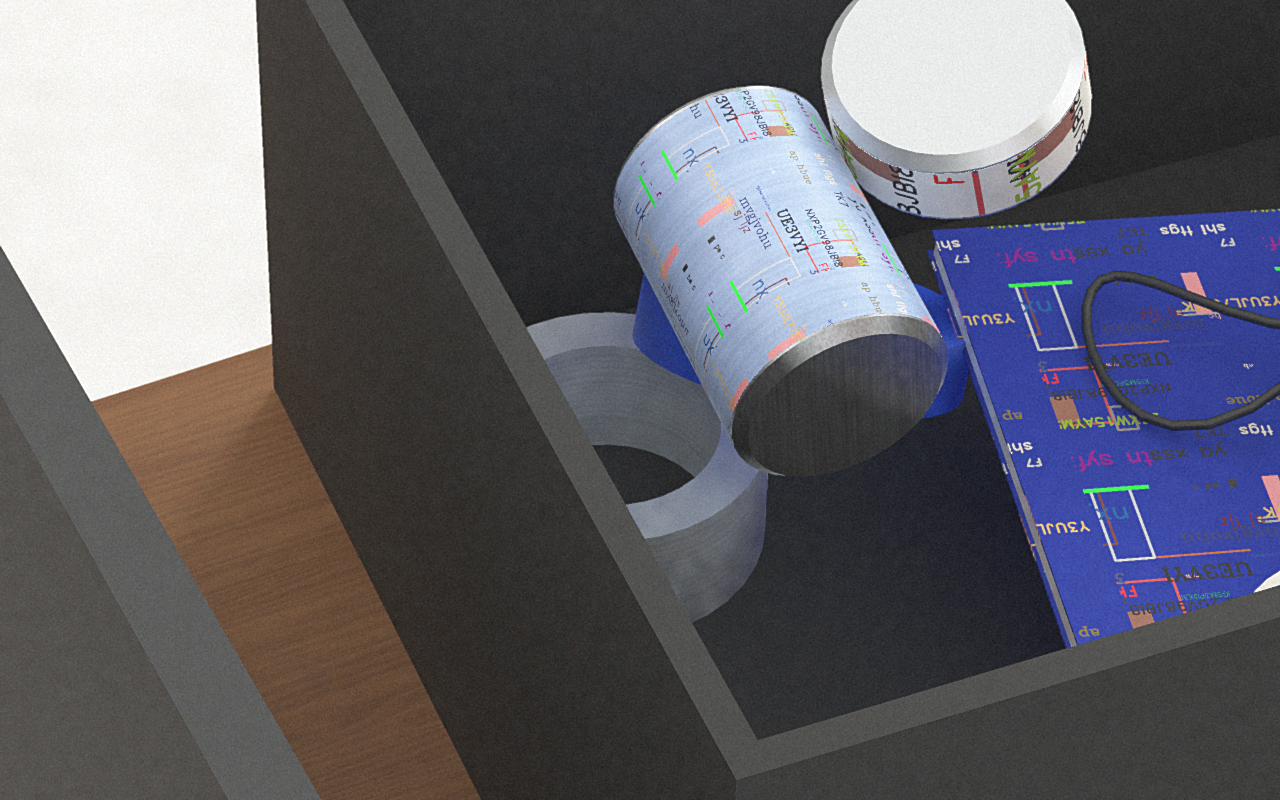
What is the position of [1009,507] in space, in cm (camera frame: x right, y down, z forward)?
(12.8, 3.7, 169.5)

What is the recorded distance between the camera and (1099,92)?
1.781 meters

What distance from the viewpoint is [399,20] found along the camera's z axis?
1.625 meters

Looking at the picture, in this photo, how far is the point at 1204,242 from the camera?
1.675 m

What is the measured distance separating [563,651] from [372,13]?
0.268 metres

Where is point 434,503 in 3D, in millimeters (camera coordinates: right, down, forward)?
(-65, 33, 1556)

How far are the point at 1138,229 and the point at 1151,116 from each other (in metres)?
0.134

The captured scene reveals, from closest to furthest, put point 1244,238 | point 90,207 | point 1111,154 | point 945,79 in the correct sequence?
point 945,79 → point 1244,238 → point 1111,154 → point 90,207

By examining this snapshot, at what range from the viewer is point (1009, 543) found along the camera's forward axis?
168.3cm

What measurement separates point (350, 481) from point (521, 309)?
115mm

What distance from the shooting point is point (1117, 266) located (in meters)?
1.662

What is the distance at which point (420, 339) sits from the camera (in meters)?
1.519

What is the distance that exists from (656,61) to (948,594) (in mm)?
208

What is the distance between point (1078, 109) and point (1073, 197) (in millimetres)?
240

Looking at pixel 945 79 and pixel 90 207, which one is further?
pixel 90 207

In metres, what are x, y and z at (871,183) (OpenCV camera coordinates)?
(0.075, -0.070, 1.581)

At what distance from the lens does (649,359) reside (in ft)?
5.513

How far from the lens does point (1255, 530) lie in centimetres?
158.2

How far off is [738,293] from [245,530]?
0.240 m

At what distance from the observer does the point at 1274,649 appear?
1.374 meters

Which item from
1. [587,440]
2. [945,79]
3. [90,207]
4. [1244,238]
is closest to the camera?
[587,440]

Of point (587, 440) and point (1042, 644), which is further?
point (1042, 644)

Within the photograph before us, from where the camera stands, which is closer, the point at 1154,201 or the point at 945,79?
the point at 945,79
